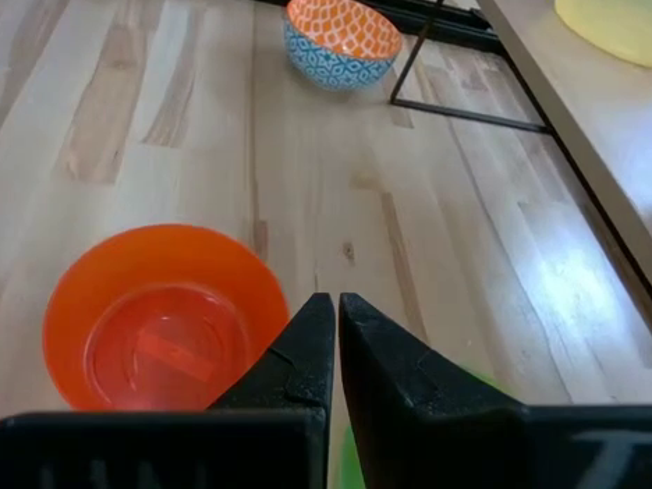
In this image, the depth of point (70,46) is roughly 0.40m.
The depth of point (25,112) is 0.33m.
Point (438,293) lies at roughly 0.33m from the camera.
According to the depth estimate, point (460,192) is 0.42m from the camera.
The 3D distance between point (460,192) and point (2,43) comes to 0.42m.
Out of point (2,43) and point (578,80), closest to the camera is point (578,80).
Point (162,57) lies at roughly 0.42m from the camera.
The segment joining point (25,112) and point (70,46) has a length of 0.10m.
